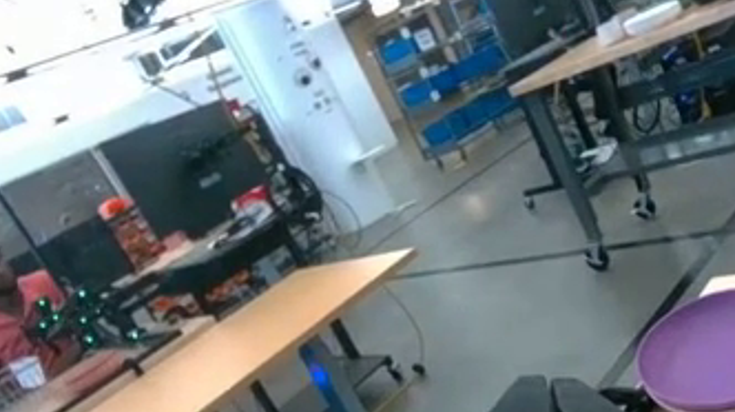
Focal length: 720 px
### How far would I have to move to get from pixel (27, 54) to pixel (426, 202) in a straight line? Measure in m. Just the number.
2.89

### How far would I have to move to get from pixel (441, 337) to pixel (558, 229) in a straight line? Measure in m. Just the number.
1.14

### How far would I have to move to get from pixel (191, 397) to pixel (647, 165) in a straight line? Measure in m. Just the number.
2.55

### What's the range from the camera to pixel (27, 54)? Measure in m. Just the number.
4.74

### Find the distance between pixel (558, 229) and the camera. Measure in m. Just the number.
4.24

